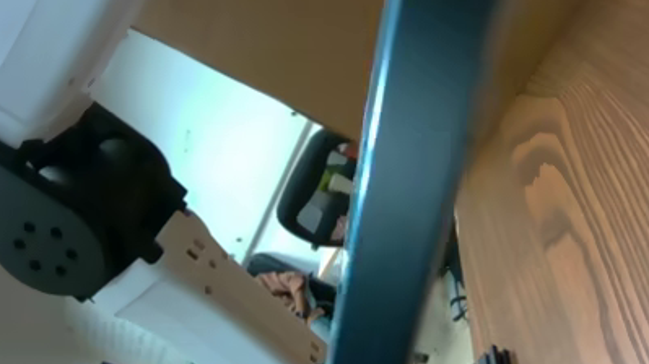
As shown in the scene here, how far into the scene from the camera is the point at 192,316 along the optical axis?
30.4cm

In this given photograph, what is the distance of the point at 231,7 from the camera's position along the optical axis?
74.5 centimetres

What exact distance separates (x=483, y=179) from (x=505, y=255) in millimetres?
185

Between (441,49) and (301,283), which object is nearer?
(441,49)

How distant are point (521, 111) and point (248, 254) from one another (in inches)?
84.89

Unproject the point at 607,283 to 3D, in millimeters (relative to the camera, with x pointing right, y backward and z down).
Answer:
(228, -408, 82)

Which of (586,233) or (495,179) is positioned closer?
(586,233)

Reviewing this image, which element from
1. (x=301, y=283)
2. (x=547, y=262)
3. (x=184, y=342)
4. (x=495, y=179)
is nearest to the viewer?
(x=184, y=342)

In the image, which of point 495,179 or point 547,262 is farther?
point 495,179

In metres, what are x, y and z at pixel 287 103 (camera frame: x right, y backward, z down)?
(-0.055, -0.812, -0.120)

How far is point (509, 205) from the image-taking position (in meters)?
0.636

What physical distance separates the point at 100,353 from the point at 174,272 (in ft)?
11.434

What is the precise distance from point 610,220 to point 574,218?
52 millimetres

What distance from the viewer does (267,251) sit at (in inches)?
106.04

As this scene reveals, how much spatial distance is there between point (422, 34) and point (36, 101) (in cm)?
25.0

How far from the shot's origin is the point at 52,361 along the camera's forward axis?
3.408 metres

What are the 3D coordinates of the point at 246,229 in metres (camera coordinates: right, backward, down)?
(-0.387, -2.686, 0.243)

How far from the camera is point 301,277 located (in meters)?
2.561

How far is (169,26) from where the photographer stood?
77.2 centimetres

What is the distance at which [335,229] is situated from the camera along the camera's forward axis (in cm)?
189.2

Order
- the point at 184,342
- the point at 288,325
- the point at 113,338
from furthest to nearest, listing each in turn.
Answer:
1. the point at 113,338
2. the point at 288,325
3. the point at 184,342

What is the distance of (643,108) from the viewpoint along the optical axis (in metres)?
0.461

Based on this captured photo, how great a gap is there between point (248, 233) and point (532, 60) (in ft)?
6.942
